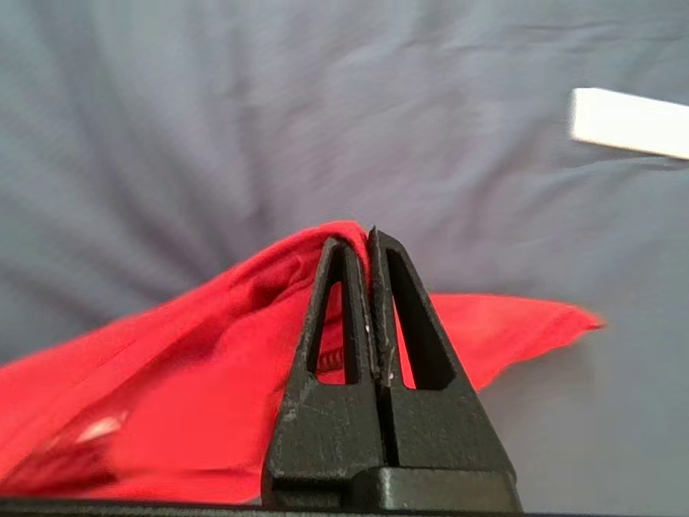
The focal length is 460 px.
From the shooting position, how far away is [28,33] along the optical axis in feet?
1.258

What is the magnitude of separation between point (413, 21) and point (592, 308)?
12.30 inches

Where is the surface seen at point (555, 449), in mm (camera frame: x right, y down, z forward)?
(167, 152, 371)

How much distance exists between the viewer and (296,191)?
384mm

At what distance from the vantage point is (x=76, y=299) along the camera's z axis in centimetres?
33.2

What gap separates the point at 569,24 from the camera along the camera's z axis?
478mm

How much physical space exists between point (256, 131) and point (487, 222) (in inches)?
8.40

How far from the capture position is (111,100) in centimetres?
37.8

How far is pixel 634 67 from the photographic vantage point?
18.52 inches

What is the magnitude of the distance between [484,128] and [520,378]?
0.222m

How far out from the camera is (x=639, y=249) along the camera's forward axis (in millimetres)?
430

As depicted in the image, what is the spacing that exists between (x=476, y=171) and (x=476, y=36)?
0.483ft

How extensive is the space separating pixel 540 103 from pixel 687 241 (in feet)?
0.611

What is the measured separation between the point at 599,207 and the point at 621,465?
0.219 m

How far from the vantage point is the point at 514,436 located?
1.204 ft

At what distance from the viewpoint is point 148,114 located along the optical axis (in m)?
0.381

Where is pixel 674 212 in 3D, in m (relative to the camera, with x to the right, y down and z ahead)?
(0.306, -0.042, 0.442)

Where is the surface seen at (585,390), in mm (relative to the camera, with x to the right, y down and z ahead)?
(198, 108, 387)

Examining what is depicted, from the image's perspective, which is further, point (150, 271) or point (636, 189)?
point (636, 189)
